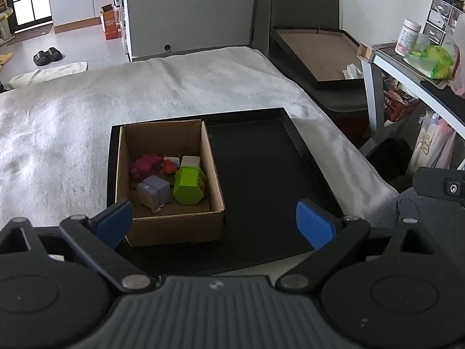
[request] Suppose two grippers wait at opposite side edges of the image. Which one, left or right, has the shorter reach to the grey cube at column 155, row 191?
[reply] left
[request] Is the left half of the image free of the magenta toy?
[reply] no
